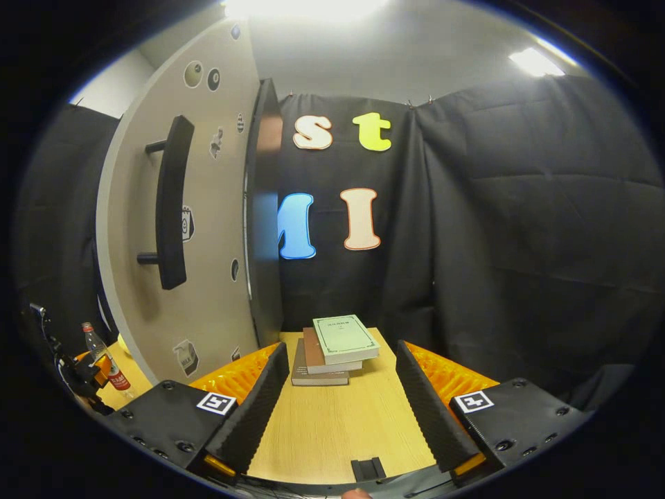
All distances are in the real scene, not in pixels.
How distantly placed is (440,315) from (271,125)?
1057 millimetres

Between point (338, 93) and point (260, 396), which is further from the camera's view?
point (338, 93)

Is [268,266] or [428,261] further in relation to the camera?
[428,261]

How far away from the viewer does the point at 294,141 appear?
3.014ft

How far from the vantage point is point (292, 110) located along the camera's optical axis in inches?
36.45

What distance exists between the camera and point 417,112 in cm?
97.4

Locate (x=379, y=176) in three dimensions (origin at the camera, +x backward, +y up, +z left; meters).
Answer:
(-1.007, 0.405, -0.228)

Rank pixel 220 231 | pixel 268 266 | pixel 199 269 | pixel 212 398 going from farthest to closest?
pixel 268 266 → pixel 220 231 → pixel 199 269 → pixel 212 398

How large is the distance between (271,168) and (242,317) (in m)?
0.477

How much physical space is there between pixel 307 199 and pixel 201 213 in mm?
716

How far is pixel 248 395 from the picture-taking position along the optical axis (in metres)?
0.078

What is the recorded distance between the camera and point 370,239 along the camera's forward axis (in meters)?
1.008

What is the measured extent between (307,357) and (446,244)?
0.748 m

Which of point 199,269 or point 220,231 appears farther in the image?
point 220,231

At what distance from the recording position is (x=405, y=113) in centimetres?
101.2

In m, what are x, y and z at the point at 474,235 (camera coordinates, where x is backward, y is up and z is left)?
(-0.754, 0.068, -0.568)

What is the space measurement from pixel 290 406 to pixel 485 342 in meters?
0.756

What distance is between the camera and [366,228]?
3.284 feet

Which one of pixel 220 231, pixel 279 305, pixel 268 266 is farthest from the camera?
pixel 279 305

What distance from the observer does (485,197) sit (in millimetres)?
702

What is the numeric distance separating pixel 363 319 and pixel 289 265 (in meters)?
0.473

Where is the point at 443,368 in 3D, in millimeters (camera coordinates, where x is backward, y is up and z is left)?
(-97, -76, -63)

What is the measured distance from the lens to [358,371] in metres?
0.583
